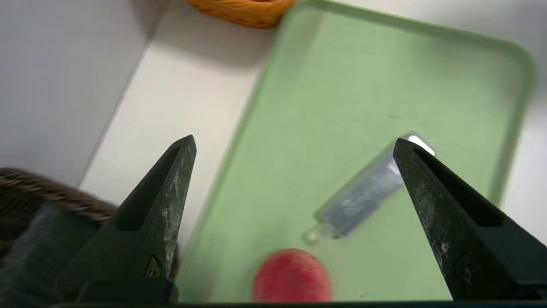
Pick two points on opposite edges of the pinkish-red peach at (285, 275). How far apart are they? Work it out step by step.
Physical size ~ 6.3 cm
Edges: (254, 275), (328, 275)
Size in the image = 328 - 254 = 74 px
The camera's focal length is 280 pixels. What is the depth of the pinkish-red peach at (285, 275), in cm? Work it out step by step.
Distance = focal length * physical size / size in the image = 280 * 6.3 / 74 = 23.8 cm
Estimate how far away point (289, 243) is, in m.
0.28
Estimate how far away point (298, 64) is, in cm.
32.4
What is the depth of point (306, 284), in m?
0.21
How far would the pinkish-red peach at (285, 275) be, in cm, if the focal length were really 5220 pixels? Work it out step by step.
Distance = focal length * physical size / size in the image = 5220 * 6.3 / 74 = 444.4 cm
